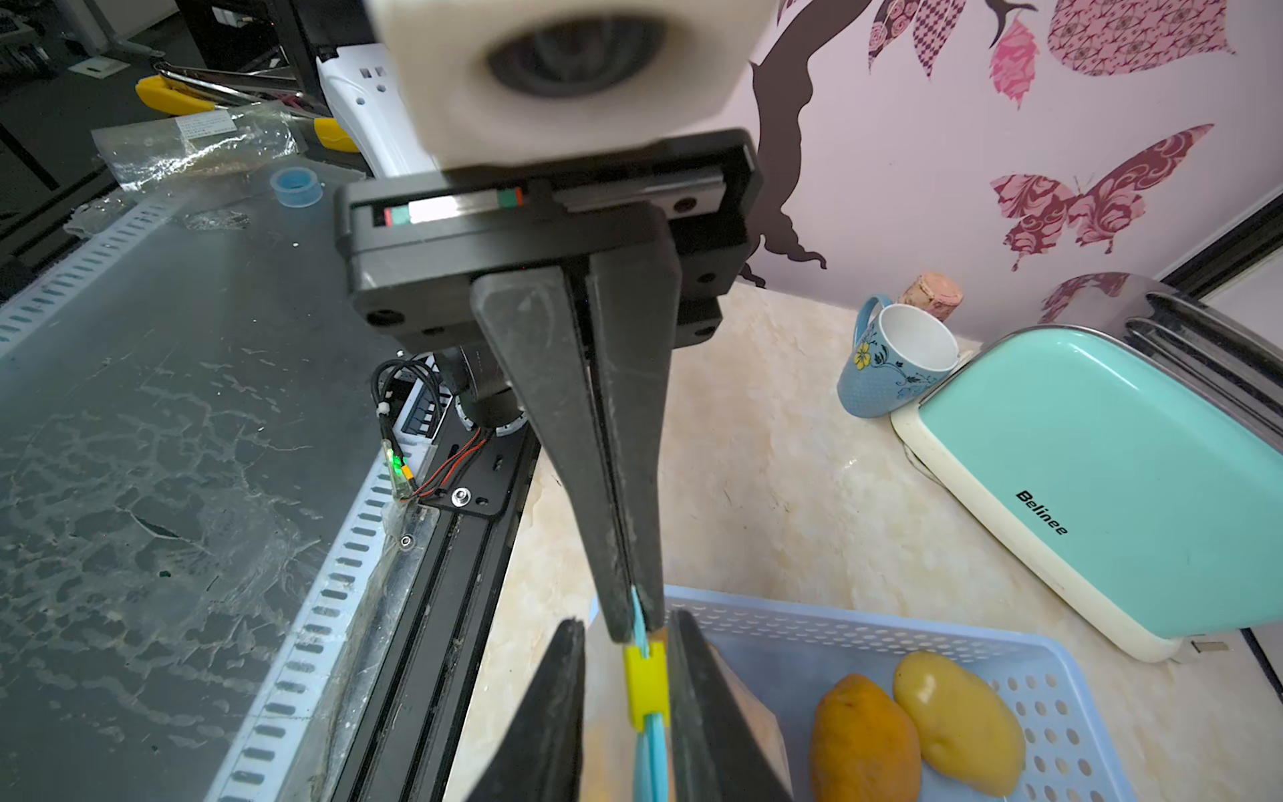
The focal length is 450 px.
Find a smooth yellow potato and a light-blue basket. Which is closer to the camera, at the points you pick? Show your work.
Smooth yellow potato: pixel (964, 720), depth ≈ 30.6 cm
Light-blue basket: pixel (790, 647), depth ≈ 35.7 cm
Depths: 30.6 < 35.7
Answer: smooth yellow potato
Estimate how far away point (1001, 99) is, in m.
0.458
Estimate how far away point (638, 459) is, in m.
0.100
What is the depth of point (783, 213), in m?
0.589
